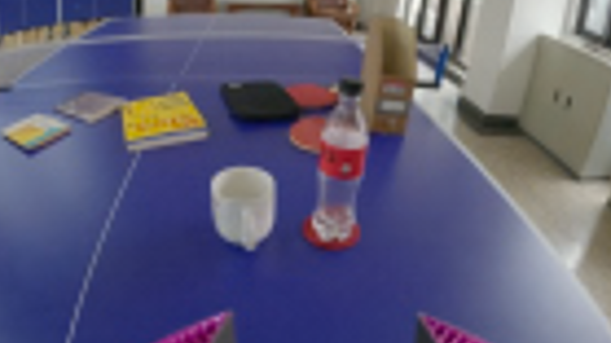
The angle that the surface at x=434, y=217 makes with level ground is 0 deg.
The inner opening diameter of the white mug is 85 mm.
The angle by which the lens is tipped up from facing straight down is 59 deg.
